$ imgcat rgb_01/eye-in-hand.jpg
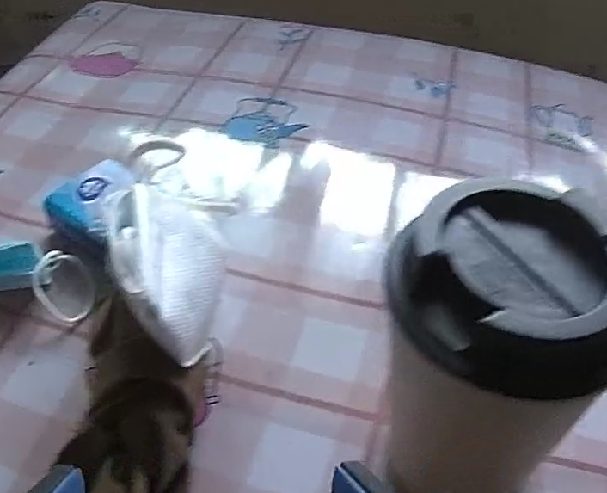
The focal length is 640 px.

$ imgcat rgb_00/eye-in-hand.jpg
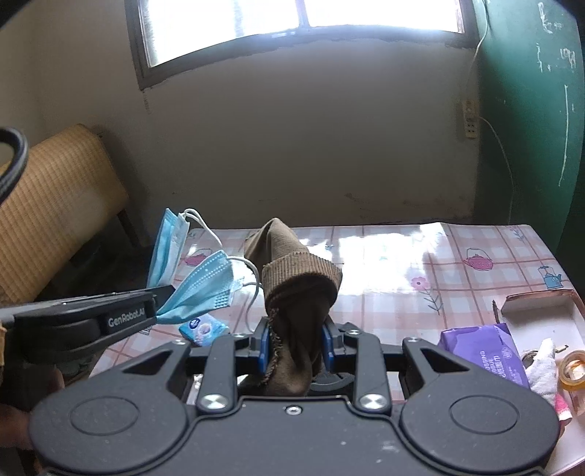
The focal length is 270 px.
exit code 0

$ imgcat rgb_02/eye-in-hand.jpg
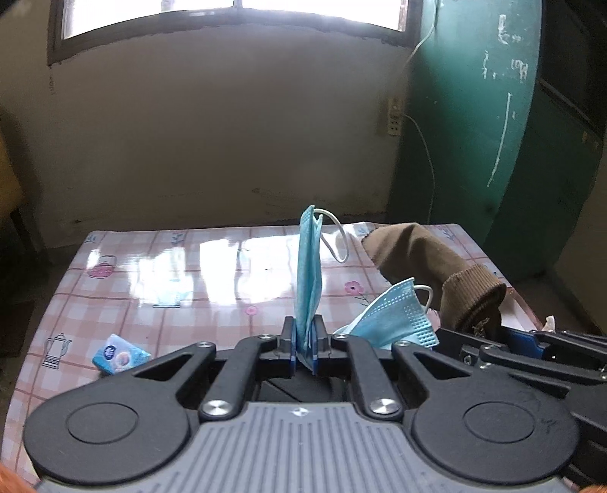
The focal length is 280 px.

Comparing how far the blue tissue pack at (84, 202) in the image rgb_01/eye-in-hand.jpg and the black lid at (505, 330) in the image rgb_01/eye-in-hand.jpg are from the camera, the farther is the blue tissue pack.
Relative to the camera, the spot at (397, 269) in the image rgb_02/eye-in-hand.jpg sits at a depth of 17.1 centimetres.
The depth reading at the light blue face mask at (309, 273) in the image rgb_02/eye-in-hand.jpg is 14.5 centimetres.
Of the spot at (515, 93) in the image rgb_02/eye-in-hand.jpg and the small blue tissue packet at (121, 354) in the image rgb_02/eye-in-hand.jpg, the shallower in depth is the small blue tissue packet at (121, 354) in the image rgb_02/eye-in-hand.jpg.
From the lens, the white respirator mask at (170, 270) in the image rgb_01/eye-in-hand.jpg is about 23.2 centimetres away.
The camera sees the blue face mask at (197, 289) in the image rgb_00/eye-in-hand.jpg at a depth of 17.1 centimetres.
